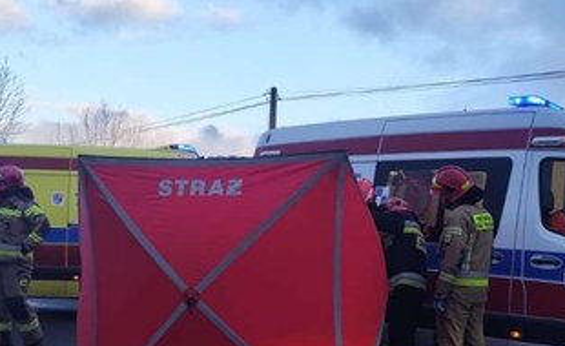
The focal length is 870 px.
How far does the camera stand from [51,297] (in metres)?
12.2

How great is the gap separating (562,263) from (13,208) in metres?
5.16

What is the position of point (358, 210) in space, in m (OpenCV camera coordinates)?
(0.52, 0.26, 6.01)

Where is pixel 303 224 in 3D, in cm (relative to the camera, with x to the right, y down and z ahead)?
(14, 35, 586)

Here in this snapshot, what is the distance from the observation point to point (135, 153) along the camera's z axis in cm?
1300

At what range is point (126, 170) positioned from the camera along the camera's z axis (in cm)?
620

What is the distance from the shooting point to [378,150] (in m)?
8.45

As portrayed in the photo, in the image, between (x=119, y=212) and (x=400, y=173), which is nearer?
(x=119, y=212)

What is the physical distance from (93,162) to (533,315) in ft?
12.2

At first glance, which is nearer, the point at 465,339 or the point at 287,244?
the point at 287,244

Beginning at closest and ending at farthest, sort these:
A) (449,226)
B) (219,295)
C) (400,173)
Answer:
(219,295) → (449,226) → (400,173)

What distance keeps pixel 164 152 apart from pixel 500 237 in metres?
6.53

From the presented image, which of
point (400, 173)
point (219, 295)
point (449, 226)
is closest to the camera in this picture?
point (219, 295)

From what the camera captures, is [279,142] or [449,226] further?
[279,142]

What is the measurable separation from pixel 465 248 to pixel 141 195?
102 inches

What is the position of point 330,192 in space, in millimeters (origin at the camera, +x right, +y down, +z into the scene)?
(324, 130, 5867)

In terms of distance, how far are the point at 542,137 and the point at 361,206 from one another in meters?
2.18

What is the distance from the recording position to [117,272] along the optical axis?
6126 millimetres

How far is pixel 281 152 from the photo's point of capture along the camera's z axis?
9.29 m

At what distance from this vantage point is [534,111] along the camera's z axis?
24.8ft

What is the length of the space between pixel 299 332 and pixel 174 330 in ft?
2.81

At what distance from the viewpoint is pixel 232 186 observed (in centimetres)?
596

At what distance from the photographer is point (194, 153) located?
1305cm
